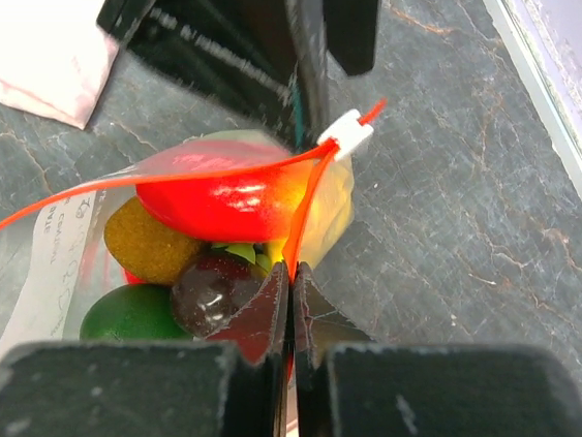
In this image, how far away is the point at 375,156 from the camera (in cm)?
43.0

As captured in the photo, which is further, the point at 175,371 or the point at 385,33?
the point at 385,33

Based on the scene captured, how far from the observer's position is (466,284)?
43.0 centimetres

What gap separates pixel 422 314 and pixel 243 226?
0.273 m

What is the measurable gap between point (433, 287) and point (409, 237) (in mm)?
59

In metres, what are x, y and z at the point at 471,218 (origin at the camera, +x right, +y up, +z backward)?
(0.199, 0.000, -0.439)

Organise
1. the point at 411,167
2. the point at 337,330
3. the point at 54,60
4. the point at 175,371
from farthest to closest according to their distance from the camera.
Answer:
the point at 411,167 > the point at 54,60 > the point at 337,330 > the point at 175,371

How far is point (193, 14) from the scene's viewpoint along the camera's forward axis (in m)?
0.120

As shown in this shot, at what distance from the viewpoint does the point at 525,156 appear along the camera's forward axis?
45.8 cm

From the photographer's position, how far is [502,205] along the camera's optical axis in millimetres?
447

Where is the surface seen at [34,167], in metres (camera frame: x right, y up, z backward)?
(-0.240, 0.047, -0.378)

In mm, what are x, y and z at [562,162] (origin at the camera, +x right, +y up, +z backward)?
(319, 65, -464)

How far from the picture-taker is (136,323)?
0.784 ft

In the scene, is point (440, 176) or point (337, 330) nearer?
point (337, 330)

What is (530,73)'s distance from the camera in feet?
1.541

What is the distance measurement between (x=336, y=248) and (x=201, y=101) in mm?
202

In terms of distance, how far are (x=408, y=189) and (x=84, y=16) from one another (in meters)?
0.360

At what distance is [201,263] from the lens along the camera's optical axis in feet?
0.816

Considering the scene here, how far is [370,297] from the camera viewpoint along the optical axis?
0.412 metres

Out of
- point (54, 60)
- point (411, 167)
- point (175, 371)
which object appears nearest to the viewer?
point (175, 371)

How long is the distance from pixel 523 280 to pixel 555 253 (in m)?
0.052

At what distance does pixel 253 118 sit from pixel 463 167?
36.1 cm

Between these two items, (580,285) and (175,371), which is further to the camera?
(580,285)
